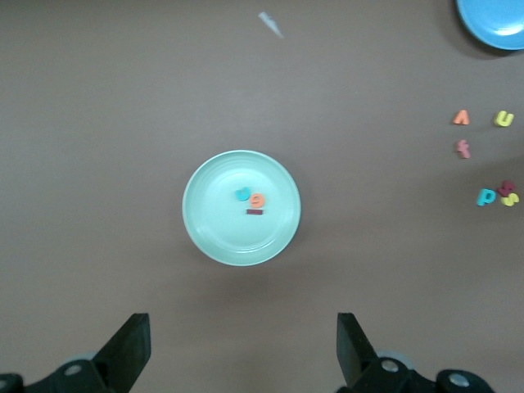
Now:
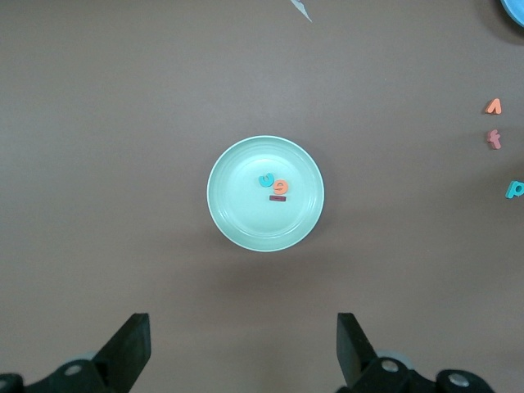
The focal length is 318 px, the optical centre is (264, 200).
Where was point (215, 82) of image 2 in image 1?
[189, 98]
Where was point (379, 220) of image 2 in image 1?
[356, 231]
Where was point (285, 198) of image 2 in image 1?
[262, 211]
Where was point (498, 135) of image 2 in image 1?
[466, 145]
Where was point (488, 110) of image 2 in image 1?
[456, 121]
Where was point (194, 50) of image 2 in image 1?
[167, 67]
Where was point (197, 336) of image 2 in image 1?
[177, 354]
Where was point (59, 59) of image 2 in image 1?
[30, 77]
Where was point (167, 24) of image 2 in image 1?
[140, 41]
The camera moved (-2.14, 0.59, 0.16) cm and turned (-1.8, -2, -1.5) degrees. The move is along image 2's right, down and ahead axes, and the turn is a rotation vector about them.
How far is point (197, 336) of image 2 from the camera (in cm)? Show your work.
In image 1: (177, 354)
Lens distortion: small
Without the rotation = (177, 354) rotated by (1.8, 2, 1.5) degrees = (186, 338)
Parallax in x = 186 - 197 = -11 px
Pixels from centre = 186 - 264 = -78 px
Depth = (focal length * move right - pixels from centre * move ahead) / parallax = (318 * (-2.14) - (-78) * 0.16) / (-11) = (-680.52 - (-12.48)) / (-11) = -668.04 / (-11) = 60.7 cm
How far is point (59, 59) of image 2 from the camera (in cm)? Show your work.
In image 1: (30, 77)
Lens distortion: small
Without the rotation = (30, 77) rotated by (1.8, 2, 1.5) degrees = (47, 63)
Parallax in x = 47 - 59 = -12 px
Pixels from centre = 47 - 264 = -217 px
Depth = (focal length * move right - pixels from centre * move ahead) / parallax = (318 * (-2.14) - (-217) * 0.16) / (-12) = (-680.52 - (-34.72)) / (-12) = -645.8 / (-12) = 53.8 cm
